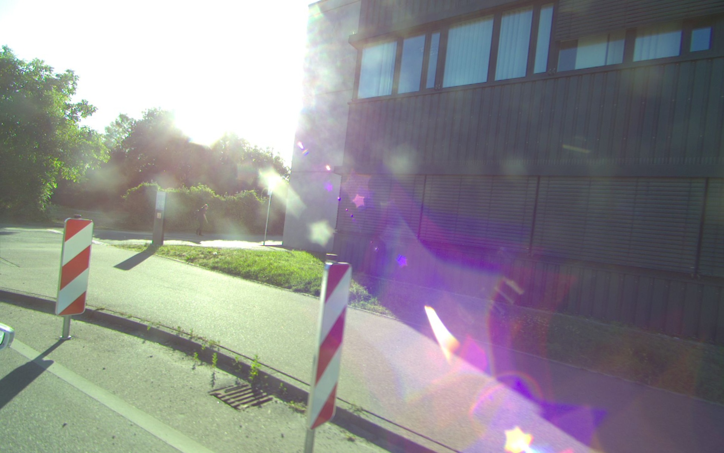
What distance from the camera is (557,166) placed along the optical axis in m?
7.16

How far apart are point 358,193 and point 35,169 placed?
18015 mm

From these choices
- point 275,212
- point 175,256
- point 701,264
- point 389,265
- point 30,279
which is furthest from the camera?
point 275,212

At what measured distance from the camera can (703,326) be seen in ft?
19.6

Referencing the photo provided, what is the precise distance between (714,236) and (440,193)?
4.75 meters

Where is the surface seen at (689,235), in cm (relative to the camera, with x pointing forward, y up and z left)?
(607, 1, -531)

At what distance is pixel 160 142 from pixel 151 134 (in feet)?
15.2

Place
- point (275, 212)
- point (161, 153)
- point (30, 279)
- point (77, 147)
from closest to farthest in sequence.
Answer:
point (30, 279) < point (77, 147) < point (275, 212) < point (161, 153)

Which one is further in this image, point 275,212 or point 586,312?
point 275,212

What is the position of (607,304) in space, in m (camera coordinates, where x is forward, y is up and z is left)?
(6.75, -1.19, -4.43)

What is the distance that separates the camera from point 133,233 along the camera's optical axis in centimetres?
1996

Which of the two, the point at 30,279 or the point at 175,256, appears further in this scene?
the point at 175,256

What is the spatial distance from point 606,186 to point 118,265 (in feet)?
35.0

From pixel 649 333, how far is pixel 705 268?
1.32 meters

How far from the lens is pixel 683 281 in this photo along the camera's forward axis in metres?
6.12

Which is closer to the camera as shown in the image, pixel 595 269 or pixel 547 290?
pixel 595 269

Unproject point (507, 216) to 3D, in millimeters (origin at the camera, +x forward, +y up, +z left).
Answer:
(7719, 411, -2983)

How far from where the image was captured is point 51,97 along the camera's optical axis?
1795 centimetres

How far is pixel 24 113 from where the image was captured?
17.6m

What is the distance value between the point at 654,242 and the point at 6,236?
19009 millimetres

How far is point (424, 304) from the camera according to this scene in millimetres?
7134

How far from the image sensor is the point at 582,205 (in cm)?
698

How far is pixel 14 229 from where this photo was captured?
1589 cm
